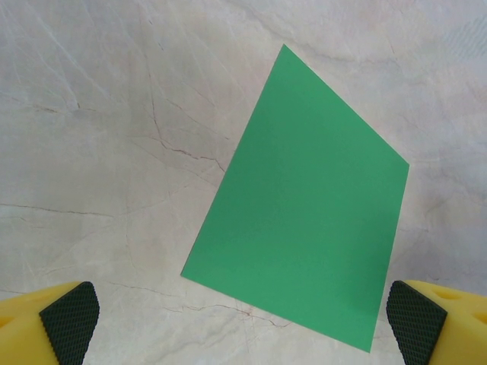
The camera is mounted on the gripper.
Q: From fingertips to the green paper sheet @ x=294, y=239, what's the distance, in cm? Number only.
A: 13.7
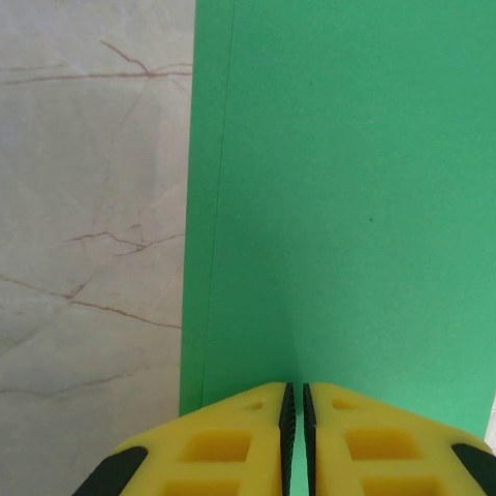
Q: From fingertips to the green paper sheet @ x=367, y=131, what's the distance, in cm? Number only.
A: 6.3
